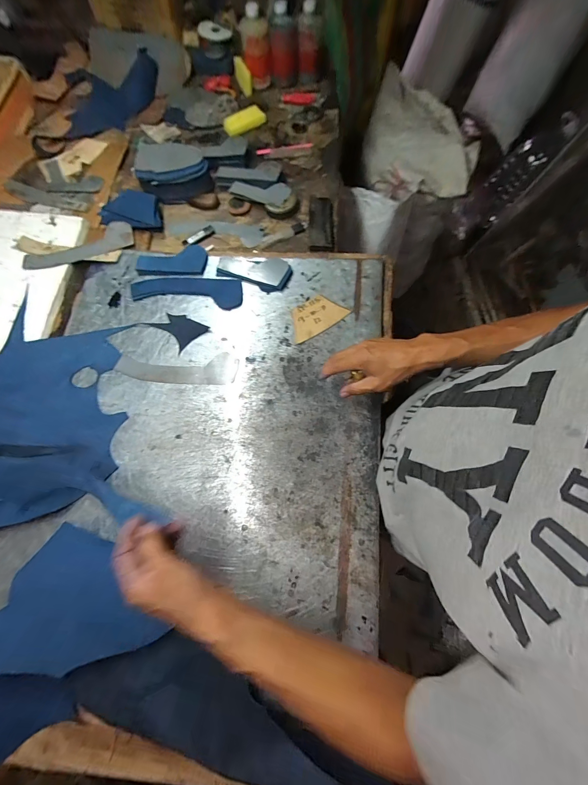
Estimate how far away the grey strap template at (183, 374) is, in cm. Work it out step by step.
Endpoints: (114, 368), (238, 368)
Real size ≈ 23.6 cm
Size in the image = 238 − 114 = 124 px
Focal length ≈ 300 px
Depth = focal length × real size / size in the image = 300 × 23.6 / 124 = 57.1 cm
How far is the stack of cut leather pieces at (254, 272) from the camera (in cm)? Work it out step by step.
Endpoints: (216, 273), (292, 275)
Real size ≈ 15.9 cm
Size in the image = √((292 − 216)² + (275 − 273)²) = 76 px
Depth = focal length × real size / size in the image = 300 × 15.9 / 76 = 62.8 cm
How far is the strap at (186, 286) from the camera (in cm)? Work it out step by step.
Endpoints: (130, 289), (242, 295)
Real size ≈ 23.3 cm
Size in the image = √((242 − 130)² + (295 − 289)²) = 112 px
Depth = focal length × real size / size in the image = 300 × 23.3 / 112 = 62.4 cm
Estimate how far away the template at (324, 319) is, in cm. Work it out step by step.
Endpoints: (294, 343), (350, 310)
Real size ≈ 12.8 cm
Size in the image = √((350 − 294)² + (343 − 310)²) = 65 px
Depth = focal length × real size / size in the image = 300 × 12.8 / 65 = 59.1 cm
